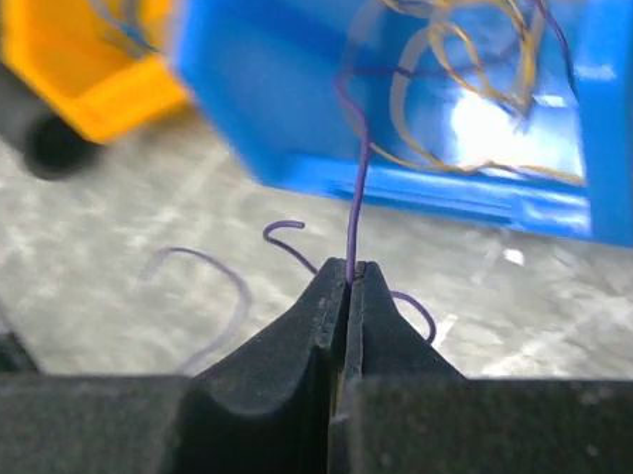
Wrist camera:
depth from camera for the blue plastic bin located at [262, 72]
About 23.7 cm.
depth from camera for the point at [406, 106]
About 28.5 cm.
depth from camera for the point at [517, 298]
About 25.2 cm.
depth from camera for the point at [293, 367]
About 8.4 cm.
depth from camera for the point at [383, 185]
About 22.8 cm.
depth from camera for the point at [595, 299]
About 23.3 cm.
